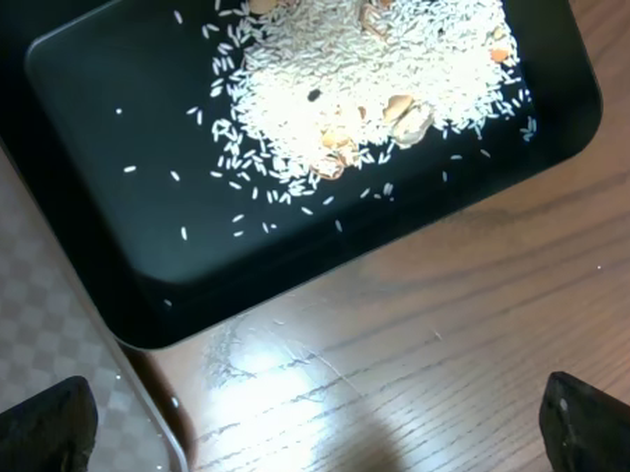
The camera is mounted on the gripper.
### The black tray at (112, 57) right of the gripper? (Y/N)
N

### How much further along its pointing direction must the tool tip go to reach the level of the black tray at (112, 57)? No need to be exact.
19 cm

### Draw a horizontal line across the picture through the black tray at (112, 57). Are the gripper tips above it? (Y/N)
N

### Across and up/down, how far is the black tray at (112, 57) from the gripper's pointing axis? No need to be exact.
left by 11 cm and up by 6 cm

